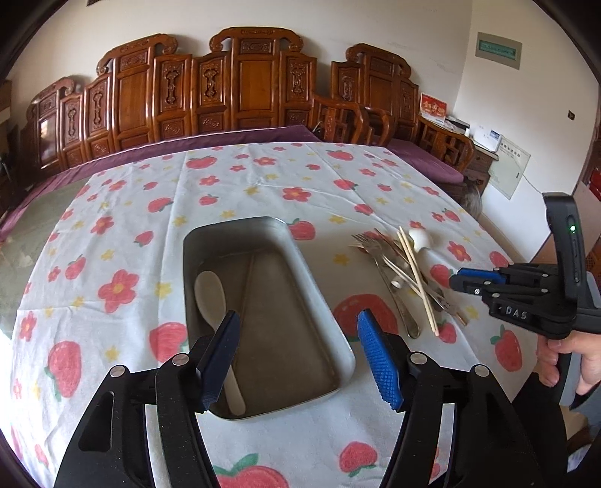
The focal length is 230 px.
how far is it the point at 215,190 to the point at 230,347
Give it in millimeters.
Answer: 382 millimeters
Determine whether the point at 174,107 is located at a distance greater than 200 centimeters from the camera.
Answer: no
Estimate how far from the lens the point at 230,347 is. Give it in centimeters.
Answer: 9.6 centimeters
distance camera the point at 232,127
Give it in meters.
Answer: 1.085 meters
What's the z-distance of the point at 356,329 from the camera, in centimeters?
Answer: 24.1 centimeters
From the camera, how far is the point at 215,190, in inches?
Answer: 16.3 inches
